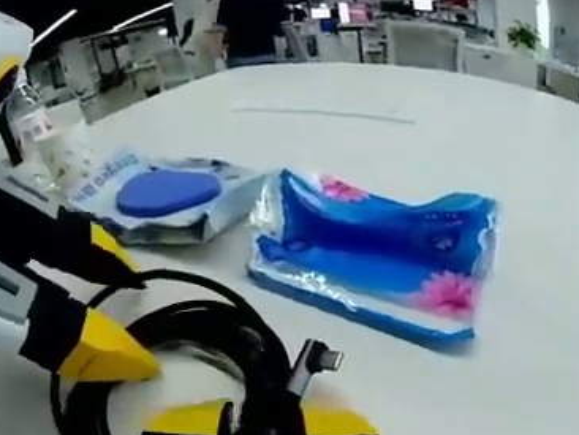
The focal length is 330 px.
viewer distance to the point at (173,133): 48.0 centimeters
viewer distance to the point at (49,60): 401.5 centimeters
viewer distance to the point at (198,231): 20.1 centimeters
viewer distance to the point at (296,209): 19.7 centimeters
